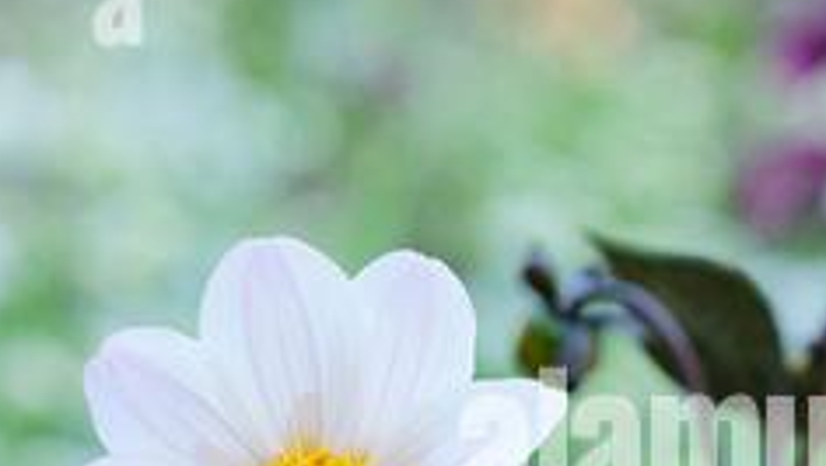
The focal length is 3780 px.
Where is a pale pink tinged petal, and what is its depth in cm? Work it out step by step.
Position in the image: (278, 334)
Edges: (271, 240), (285, 446)
Size in the image = √((285 − 271)² + (446 − 240)²) = 206 px
Actual size ≈ 2.7 cm
Distance = focal length × actual size / size in the image = 3780 × 2.7 / 206 = 49.5 cm
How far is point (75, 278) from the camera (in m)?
1.389
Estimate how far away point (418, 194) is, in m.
1.567
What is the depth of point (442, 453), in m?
0.507
